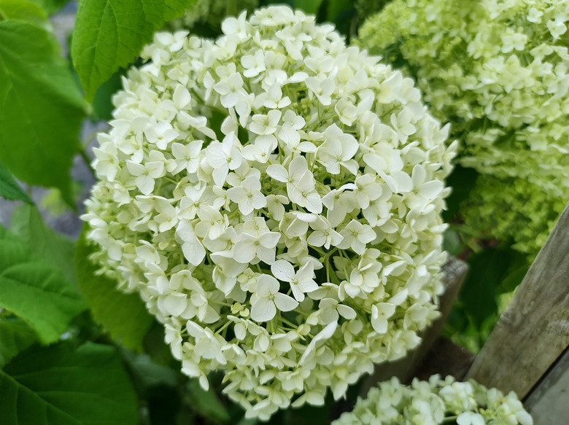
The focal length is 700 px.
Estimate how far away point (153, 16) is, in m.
0.346
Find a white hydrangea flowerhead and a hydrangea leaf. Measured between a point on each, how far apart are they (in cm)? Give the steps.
White hydrangea flowerhead: pixel (273, 208), depth: about 32.6 cm
Hydrangea leaf: pixel (111, 301), depth: about 40.9 cm
Difference in the image plane: about 10.9 cm
Depth difference = 40.9 - 32.6 = 8.3 cm
Distance = sqrt(difference in the image plane^2 + depth difference^2) = sqrt(10.9^2 + 8.3^2) = 13.7 cm
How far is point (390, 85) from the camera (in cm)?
35.7
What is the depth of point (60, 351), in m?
0.418
